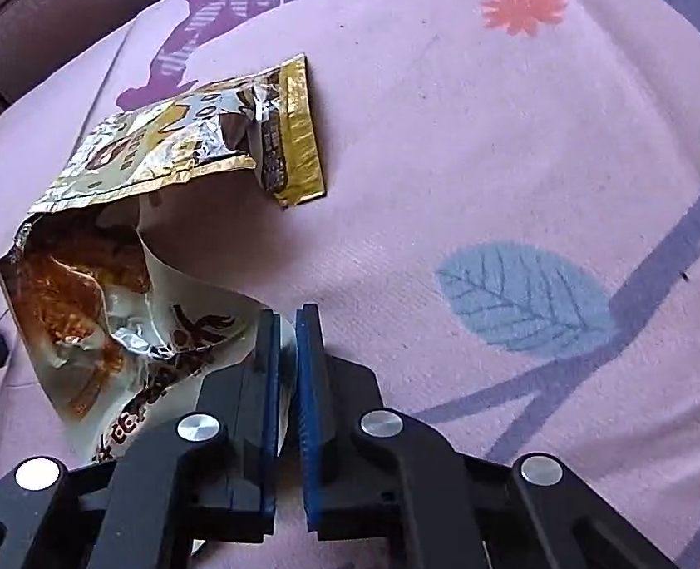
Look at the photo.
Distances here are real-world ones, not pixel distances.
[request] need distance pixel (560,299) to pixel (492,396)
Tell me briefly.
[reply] Somewhere around 27 millimeters.
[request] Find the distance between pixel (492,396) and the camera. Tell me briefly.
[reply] 110 millimeters.
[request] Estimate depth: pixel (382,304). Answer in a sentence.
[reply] Pixel (382,304) sits about 131 millimeters away.
